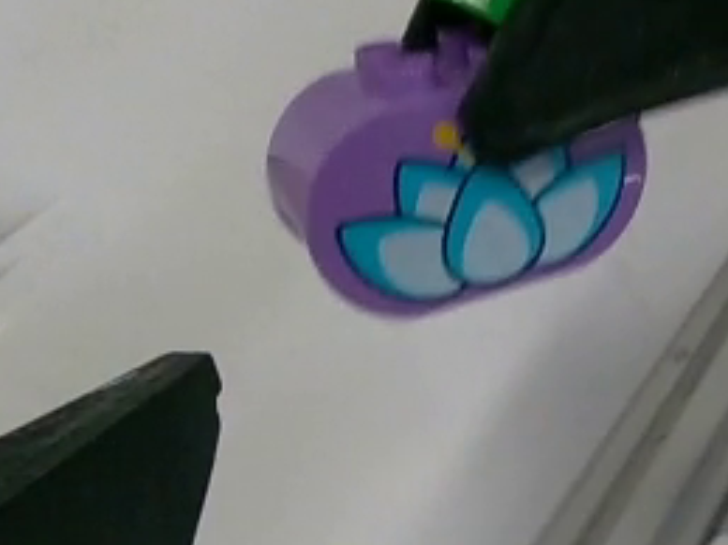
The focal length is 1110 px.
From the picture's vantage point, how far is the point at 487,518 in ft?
1.543

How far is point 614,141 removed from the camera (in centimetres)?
19.0

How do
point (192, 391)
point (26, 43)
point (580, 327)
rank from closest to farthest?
point (192, 391)
point (580, 327)
point (26, 43)

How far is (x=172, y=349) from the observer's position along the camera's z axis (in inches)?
19.62

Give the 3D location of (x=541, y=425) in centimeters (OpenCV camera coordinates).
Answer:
(8.1, 7.0, 49.9)

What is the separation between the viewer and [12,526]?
103 mm

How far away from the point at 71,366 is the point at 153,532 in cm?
36.5

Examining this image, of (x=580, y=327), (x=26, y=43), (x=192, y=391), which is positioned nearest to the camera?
(x=192, y=391)

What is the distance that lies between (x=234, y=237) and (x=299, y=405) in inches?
3.69

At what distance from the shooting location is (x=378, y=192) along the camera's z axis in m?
0.182

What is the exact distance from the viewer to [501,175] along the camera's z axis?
18.7 cm

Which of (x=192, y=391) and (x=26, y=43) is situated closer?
(x=192, y=391)

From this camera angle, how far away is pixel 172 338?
1.645ft

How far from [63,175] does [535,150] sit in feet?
1.314

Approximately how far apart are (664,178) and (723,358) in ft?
0.360

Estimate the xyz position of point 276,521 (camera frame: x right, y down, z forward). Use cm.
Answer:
(-3.3, 10.0, 45.8)

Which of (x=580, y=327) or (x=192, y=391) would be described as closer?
(x=192, y=391)

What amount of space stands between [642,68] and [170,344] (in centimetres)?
35.1

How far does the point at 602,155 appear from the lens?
0.190 meters

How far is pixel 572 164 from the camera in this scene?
18.9 centimetres

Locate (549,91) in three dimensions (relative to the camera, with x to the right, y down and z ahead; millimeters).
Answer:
(30, -29, 177)

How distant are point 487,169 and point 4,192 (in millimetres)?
394
